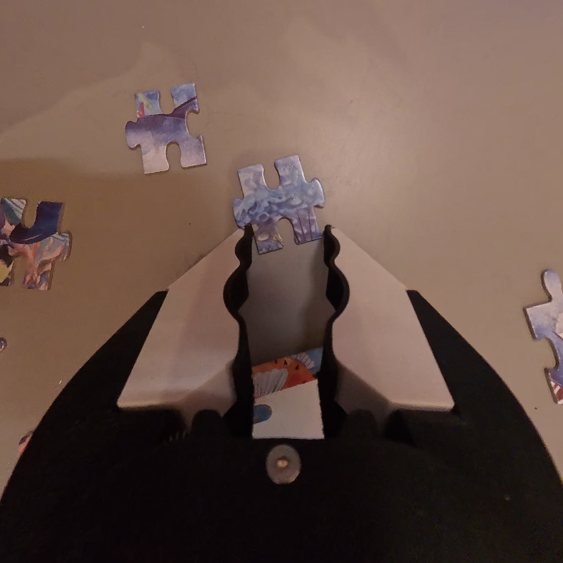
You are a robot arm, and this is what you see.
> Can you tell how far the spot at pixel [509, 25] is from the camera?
About 14.8 centimeters.
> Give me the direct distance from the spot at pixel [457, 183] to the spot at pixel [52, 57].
About 23.3 centimeters.
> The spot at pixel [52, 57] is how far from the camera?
About 16.0 centimeters.
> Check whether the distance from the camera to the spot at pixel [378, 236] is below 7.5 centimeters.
No.
